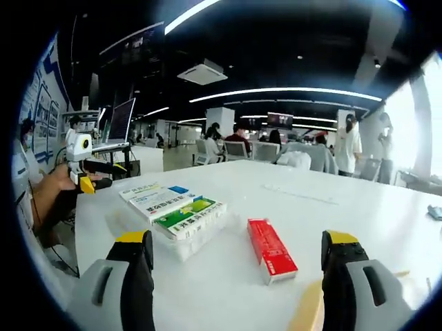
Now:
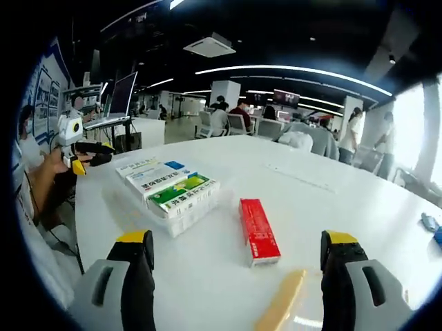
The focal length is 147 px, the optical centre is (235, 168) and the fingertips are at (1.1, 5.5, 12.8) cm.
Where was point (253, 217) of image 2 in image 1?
[264, 235]
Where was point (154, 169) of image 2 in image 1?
[158, 194]
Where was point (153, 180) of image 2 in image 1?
[158, 204]
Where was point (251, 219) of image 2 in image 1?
[262, 238]
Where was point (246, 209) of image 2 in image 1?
[256, 228]
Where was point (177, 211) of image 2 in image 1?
[185, 234]
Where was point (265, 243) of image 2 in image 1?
[280, 260]
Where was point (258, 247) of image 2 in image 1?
[274, 264]
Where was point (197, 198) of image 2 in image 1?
[206, 221]
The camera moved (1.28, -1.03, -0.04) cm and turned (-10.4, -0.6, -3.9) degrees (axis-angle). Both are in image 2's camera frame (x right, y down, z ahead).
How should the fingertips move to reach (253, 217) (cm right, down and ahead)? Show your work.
Match in image 1: (264, 235)
Lens distortion: too large to triangulate
Estimated depth ≈ 23.4 cm
Right of the camera ≈ 3.1 cm
Down from the camera ≈ 8.3 cm
From the fingertips = (right, down, depth) - fingertips = (3.1, 8.3, 23.4) - (1.1, 5.5, 12.8) = (2.0, 2.8, 10.6) cm
Between the fingers? no
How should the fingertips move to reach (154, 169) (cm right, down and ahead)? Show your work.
Match in image 1: (158, 194)
Lens distortion: too large to triangulate
Estimated depth ≈ 25.9 cm
Right of the camera ≈ -16.0 cm
Down from the camera ≈ 0.4 cm
From the fingertips = (right, down, depth) - fingertips = (-16.0, 0.4, 25.9) - (1.1, 5.5, 12.8) = (-17.1, -5.1, 13.1) cm
Between the fingers? no
